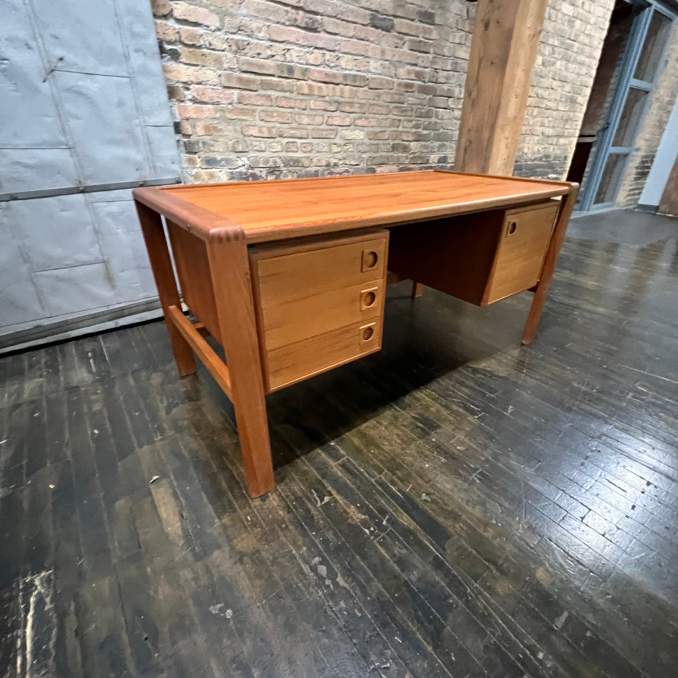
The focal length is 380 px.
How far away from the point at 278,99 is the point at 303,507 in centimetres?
189

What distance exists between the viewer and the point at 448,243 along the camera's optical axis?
56.1 inches

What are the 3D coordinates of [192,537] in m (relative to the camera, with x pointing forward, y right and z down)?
(0.90, -0.35, 0.47)

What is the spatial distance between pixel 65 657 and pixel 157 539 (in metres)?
0.24

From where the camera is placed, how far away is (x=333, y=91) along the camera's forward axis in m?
2.06

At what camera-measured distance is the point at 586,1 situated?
307cm

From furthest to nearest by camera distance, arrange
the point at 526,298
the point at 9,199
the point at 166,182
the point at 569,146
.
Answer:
the point at 569,146, the point at 526,298, the point at 166,182, the point at 9,199

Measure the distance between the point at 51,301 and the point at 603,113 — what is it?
18.1 ft

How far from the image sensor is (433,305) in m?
2.11

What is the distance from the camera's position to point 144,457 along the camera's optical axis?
111 centimetres

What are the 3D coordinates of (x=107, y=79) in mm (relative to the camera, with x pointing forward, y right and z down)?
(1416, -875, -978)

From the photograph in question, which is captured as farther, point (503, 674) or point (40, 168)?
point (40, 168)

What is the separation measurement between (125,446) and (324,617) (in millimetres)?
769

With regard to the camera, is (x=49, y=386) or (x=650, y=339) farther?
(x=650, y=339)

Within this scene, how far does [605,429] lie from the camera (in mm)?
1248

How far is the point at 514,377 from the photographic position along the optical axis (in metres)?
1.51

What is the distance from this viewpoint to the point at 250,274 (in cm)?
74

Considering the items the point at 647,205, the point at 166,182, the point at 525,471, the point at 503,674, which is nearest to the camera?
the point at 503,674

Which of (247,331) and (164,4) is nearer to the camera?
(247,331)

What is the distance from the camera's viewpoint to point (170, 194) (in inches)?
42.3

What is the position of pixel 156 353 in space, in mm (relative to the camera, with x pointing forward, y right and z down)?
(1610, -784, 64)

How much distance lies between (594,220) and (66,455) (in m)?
5.06

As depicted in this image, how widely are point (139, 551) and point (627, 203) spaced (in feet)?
20.6
